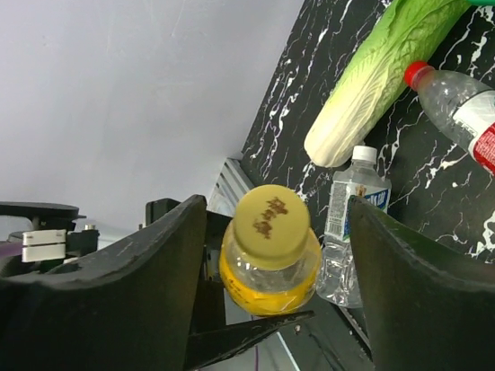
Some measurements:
<question>Toward the cabbage: must the yellow cap at (271, 225) shift left or right in the frame?</question>
<answer>right</answer>
<question>In the frame, which way do you look from the yellow cap at (271, 225) to find the cabbage: down or up?</question>
<answer>up</answer>
<question>in terms of distance from the camera, is the cabbage farther or closer than the yellow cap at (271, 225)?</question>
<answer>farther</answer>
